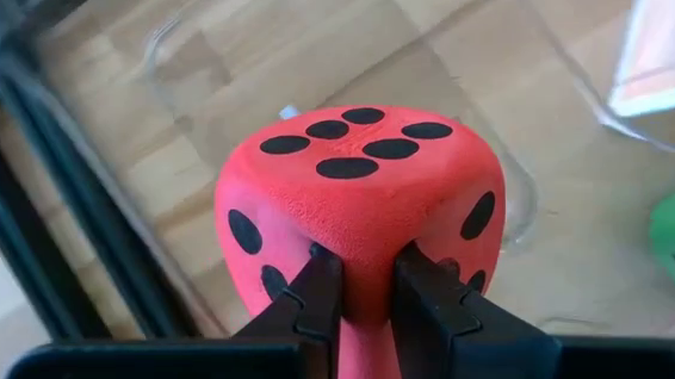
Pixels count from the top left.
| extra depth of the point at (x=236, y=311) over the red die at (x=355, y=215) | 15cm |
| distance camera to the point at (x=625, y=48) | 21cm |
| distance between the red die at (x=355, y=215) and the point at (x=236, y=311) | 18cm |
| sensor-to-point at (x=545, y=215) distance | 22cm |
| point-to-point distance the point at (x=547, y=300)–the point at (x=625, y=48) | 15cm |
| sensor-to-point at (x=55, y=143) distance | 23cm |
